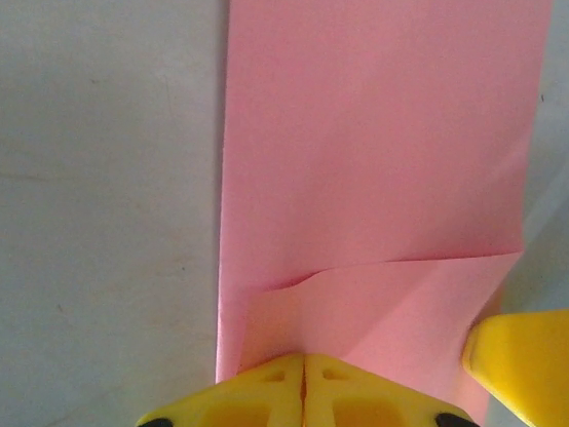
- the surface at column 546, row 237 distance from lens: 5 in
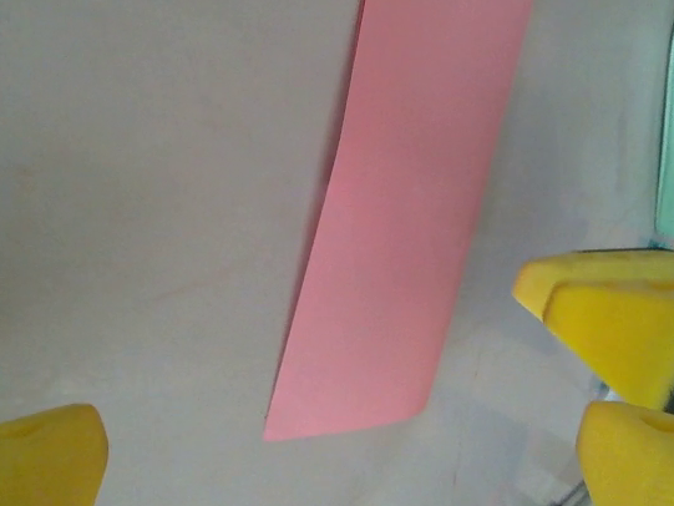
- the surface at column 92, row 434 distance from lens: 4 in
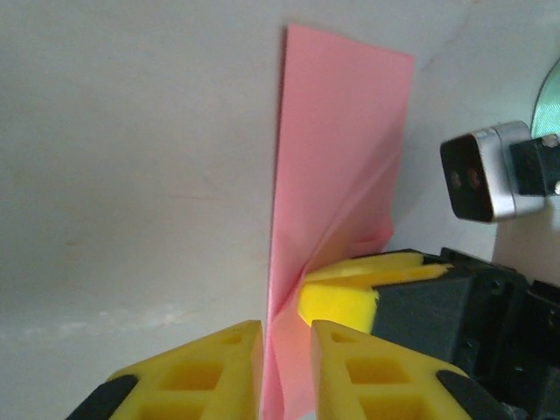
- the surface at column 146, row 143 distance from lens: 4 in
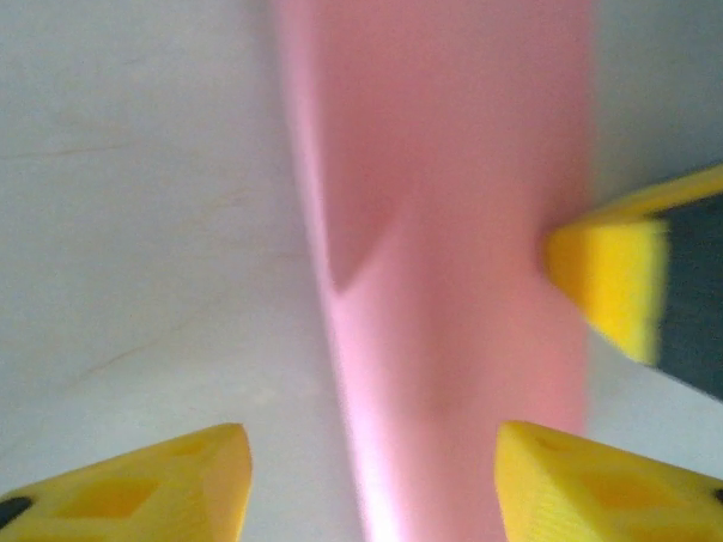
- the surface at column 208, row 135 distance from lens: 4 in
